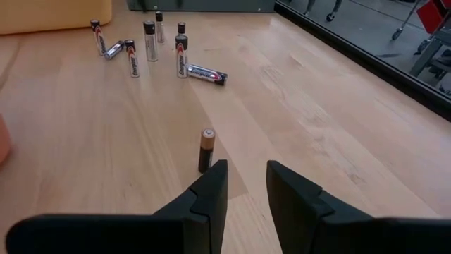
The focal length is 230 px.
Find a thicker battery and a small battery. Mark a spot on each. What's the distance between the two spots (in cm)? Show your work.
Thicker battery: pixel (149, 24), depth ≈ 28.0 cm
Small battery: pixel (115, 49), depth ≈ 30.4 cm
Difference in the image plane ≈ 5.9 cm
Depth difference = 30.4 - 28.0 = 2.4 cm
Straight-line distance = √(difference in the image plane² + depth difference²) = √(5.9² + 2.4²) = 6.4 cm
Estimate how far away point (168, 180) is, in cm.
17.8
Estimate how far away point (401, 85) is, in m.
0.340
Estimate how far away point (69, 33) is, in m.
0.339
